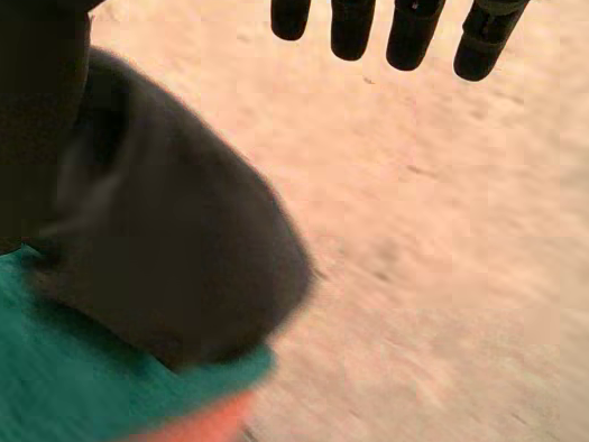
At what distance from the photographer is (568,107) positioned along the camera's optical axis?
0.57 meters

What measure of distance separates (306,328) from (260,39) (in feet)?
1.27

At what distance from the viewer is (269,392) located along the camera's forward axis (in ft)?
1.79

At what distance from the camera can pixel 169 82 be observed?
59.3 cm

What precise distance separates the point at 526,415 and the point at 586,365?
91mm

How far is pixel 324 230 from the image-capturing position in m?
0.56

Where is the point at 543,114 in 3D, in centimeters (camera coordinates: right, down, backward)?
(31.2, -13.3, -56.8)

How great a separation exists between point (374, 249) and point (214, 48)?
13.57 inches

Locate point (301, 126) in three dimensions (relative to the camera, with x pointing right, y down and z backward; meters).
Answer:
(0.008, -0.124, -0.581)

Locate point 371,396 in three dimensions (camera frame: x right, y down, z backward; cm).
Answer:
(9.3, 21.2, -54.1)

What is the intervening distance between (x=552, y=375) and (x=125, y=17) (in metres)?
0.72

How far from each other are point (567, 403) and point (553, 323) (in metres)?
0.09

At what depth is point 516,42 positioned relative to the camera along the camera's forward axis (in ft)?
1.90

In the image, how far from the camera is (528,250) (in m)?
0.55

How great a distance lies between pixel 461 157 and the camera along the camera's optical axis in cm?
56.7

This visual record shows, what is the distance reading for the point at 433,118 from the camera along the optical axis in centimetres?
57.4

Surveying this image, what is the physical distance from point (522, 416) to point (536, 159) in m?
0.31

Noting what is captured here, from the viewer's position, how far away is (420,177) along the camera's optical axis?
0.57 m
